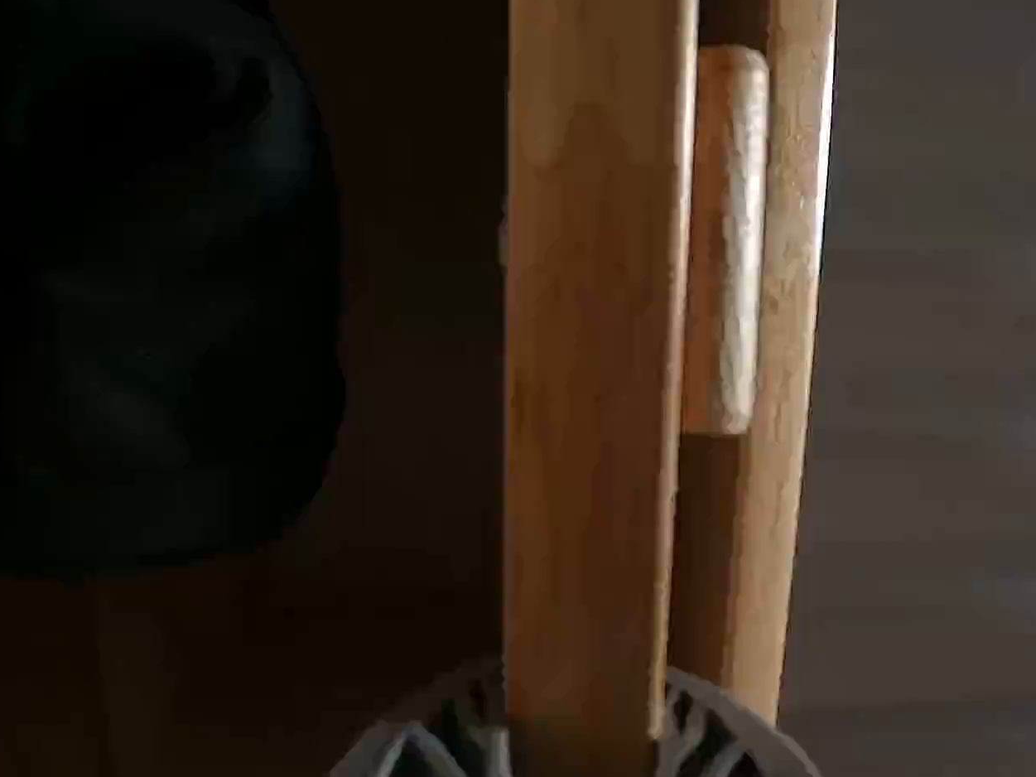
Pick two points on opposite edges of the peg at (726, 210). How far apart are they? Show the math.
Physical size ≈ 6.0 cm
Endpoints: (716, 437), (735, 45)
Apparent size = √((735 - 716)² + (437 - 45)²) = 392 px
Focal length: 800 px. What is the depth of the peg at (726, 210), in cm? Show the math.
Distance from the camera = focal length · physical size / apparent size = 800 · 6.0 / 392 = 12.2 cm
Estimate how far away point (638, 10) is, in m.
0.085
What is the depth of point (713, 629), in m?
0.167
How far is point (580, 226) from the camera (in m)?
0.091
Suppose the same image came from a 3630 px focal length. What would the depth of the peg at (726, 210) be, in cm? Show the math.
Distance from the camera = focal length · physical size / apparent size = 3630 · 6.0 / 392 = 55.6 cm
